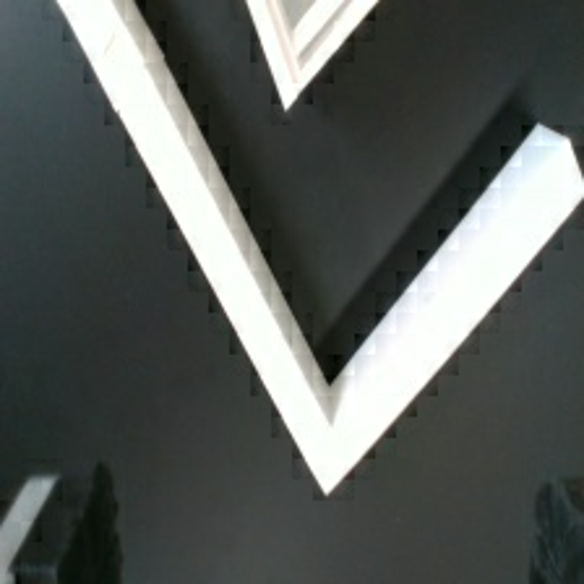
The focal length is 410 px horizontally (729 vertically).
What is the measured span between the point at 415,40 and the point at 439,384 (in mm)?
122

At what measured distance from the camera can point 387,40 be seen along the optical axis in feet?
0.74

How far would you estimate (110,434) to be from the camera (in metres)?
0.28

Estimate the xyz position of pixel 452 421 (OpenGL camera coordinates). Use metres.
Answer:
(0.103, -0.050, -0.273)

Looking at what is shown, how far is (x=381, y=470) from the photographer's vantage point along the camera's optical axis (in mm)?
281

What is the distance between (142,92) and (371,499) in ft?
0.67

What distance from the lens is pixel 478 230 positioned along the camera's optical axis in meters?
0.23

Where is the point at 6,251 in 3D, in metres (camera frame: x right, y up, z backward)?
(-0.177, 0.012, -0.252)

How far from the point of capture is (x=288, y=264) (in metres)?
0.25

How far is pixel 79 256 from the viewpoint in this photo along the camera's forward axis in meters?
0.25

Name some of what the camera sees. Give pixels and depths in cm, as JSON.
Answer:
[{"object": "white panel", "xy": [314, 40], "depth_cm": 17.8}]

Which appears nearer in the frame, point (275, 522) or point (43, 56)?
point (43, 56)

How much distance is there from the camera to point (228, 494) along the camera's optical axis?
0.29 meters

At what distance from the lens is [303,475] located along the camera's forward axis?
0.28 m

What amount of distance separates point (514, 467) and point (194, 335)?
21.9 centimetres

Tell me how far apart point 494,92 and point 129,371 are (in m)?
0.24
